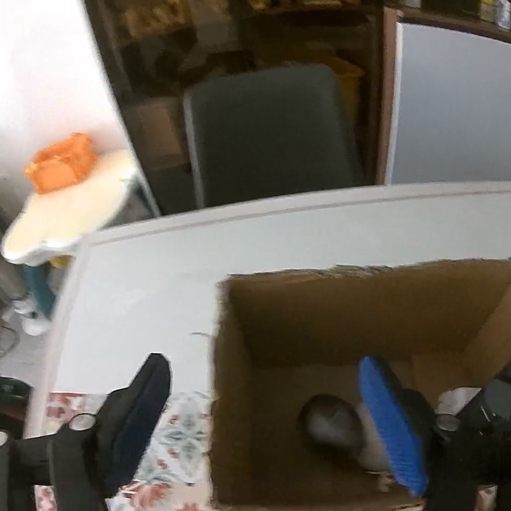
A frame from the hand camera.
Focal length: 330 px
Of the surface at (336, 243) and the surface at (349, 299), the surface at (336, 243) is lower.
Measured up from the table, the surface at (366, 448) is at 5.0 centimetres.
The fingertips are 19.7 centimetres off the table.
